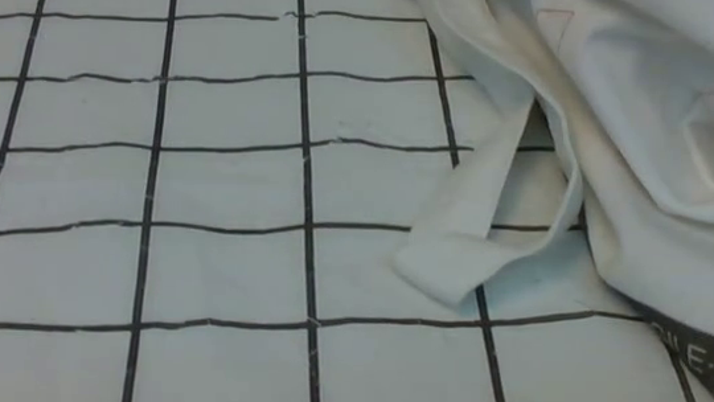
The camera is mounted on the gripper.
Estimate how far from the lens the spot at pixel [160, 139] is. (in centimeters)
37.1 centimeters
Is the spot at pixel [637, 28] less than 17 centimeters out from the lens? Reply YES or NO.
NO
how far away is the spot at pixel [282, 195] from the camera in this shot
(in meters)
0.353 meters
